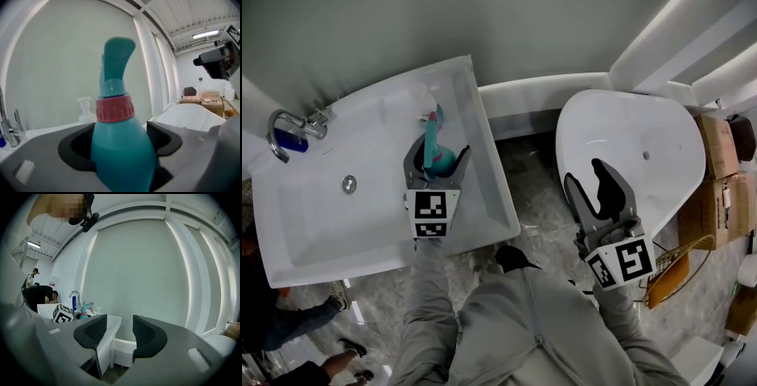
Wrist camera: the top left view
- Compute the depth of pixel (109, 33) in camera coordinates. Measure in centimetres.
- About 51.5 centimetres.
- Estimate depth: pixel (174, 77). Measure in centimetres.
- About 131.9 centimetres.
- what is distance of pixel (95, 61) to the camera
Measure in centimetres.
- About 45.1 centimetres.
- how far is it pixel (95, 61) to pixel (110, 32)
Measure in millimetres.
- About 430 millimetres.
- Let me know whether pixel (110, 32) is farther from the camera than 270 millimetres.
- Yes.
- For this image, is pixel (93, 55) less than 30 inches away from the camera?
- Yes.
